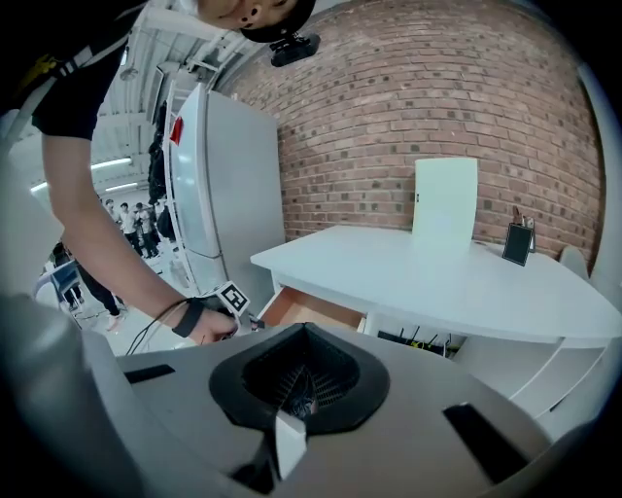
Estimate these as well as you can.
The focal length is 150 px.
Which is closer to the camera if you compare the tall grey fridge and the surface at 345,159? Answer in a sentence.
The nearer one is the tall grey fridge.

Say the depth of the table near 419,273. Give it in m. Answer in a sentence.
That's 0.279 metres.

What's the distance to the surface at 314,213 from the camera position (m)? Tell me briefly.
Estimated at 0.930 metres.

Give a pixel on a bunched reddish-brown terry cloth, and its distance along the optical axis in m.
There isn't a bunched reddish-brown terry cloth in this view.

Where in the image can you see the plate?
There isn't a plate in this view.

How much deeper does the surface at 444,223 sit in the image than the surface at 238,292 (m)? Answer in a sentence.
My estimate is 0.173 metres.

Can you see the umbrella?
nope

